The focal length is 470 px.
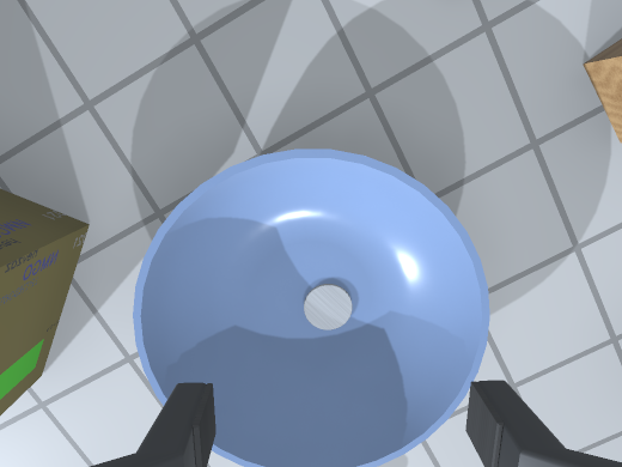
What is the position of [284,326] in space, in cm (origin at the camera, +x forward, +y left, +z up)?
(21.3, 1.2, -4.2)

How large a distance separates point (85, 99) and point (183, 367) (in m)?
0.12

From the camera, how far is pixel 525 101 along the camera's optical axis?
7.73 inches

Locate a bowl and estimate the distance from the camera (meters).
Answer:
[262, 337], 0.214 meters

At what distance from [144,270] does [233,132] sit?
0.07 metres

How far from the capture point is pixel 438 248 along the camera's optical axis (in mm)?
187

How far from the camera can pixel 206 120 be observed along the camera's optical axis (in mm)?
196

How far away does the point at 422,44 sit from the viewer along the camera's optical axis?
191 mm

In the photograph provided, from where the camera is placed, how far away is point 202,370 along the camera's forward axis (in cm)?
20.3

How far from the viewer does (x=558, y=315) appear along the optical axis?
8.59 inches

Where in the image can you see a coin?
(328, 307)

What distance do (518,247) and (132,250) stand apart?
0.563 feet

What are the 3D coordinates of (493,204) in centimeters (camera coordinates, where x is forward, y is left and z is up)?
(20.6, -7.9, 1.3)

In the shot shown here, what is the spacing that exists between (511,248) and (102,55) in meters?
0.19

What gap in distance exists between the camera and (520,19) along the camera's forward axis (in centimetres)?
18.9

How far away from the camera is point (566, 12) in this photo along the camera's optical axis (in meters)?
0.19
